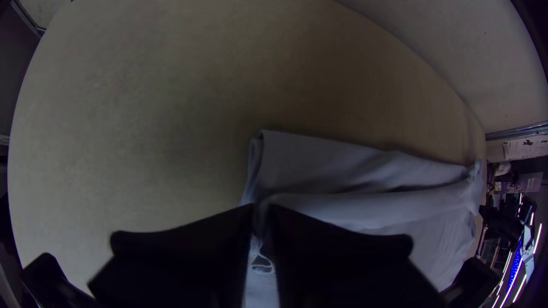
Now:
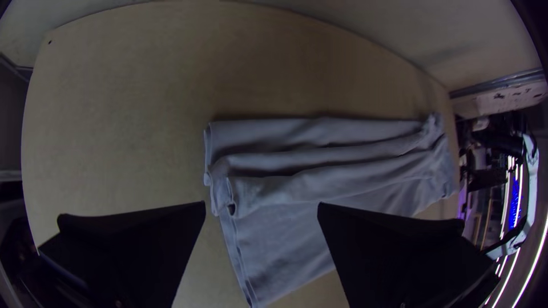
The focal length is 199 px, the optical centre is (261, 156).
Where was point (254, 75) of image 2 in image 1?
[326, 80]
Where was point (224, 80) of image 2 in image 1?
[287, 77]
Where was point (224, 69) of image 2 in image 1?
[288, 63]
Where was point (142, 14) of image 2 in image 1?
out of view
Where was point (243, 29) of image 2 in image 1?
[313, 20]
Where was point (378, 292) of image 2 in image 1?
on the gripper
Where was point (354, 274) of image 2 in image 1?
on the gripper
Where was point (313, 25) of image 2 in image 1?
[385, 38]
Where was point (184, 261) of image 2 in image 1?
on the gripper
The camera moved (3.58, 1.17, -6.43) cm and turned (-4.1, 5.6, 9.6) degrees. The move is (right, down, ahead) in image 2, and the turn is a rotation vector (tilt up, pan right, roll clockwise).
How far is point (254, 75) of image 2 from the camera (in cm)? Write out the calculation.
Same point in image 1: (326, 80)
Lens distortion: too large to triangulate
Estimated depth ≈ 21.5 cm
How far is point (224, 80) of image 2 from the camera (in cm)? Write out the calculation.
Same point in image 1: (287, 77)
Lens distortion: too large to triangulate
Estimated depth ≈ 20.2 cm
